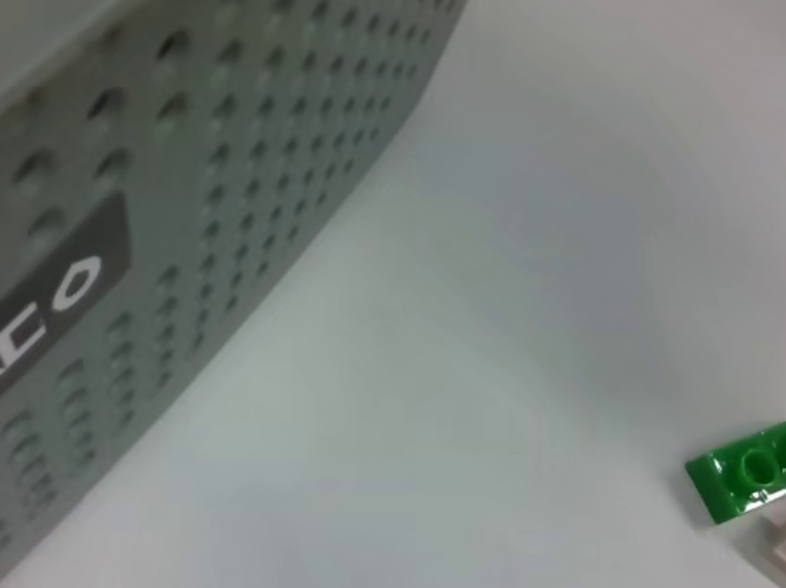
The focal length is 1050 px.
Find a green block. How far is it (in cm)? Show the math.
Position in the image: (753, 470)
Endpoints: (752, 436), (778, 498)
Apparent size = sqrt((778 - 752)^2 + (498 - 436)^2) = 67 px
Real size: about 1.5 cm
Distance from the camera = focal length * real size / apparent size = 1050 * 1.5 / 67 = 23.5 cm
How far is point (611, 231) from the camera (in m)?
0.262
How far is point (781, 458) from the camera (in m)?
0.238
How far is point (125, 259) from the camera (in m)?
0.139
